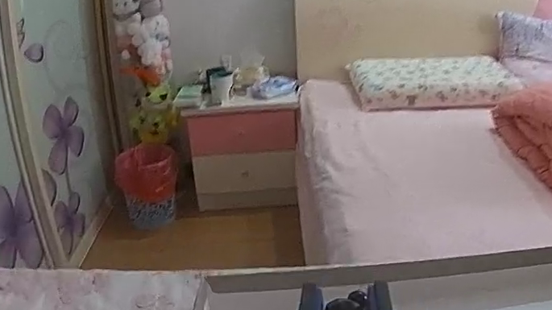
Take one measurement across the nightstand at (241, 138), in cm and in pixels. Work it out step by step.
Actual size: about 44.4 cm
Opposite edges: (238, 100), (247, 207)
Apparent size = sqrt((247 - 238)^2 + (207 - 100)^2) = 107 px
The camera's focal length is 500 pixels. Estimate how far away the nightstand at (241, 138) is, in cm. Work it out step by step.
Distance from the camera = focal length * actual size / apparent size = 500 * 44.4 / 107 = 207.5 cm
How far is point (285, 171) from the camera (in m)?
1.983
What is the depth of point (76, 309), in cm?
33.8
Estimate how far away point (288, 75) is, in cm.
218.5
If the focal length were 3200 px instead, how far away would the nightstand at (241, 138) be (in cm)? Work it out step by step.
Distance from the camera = focal length * actual size / apparent size = 3200 * 44.4 / 107 = 1327.9 cm
